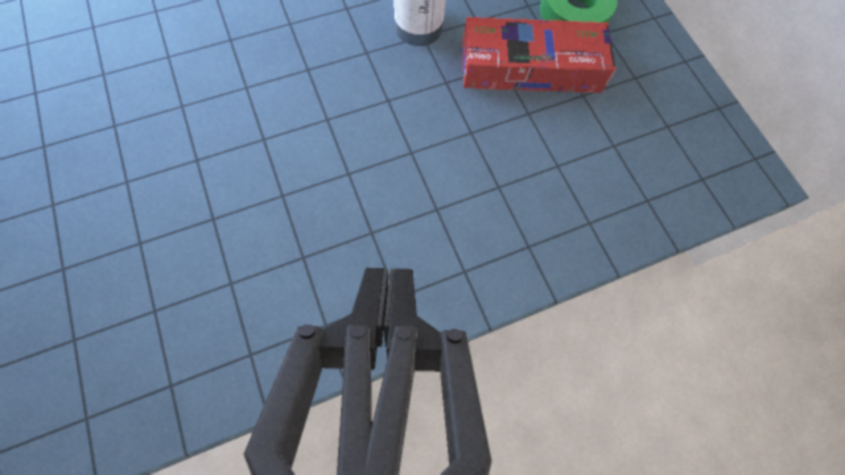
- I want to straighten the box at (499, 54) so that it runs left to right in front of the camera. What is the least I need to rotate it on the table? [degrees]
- 0°.
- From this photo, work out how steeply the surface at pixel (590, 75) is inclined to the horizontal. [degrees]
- 88°.
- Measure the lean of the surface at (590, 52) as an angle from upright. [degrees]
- 90°.
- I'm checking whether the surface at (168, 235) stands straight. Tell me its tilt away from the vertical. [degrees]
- 90°.
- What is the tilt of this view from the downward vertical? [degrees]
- 20°.
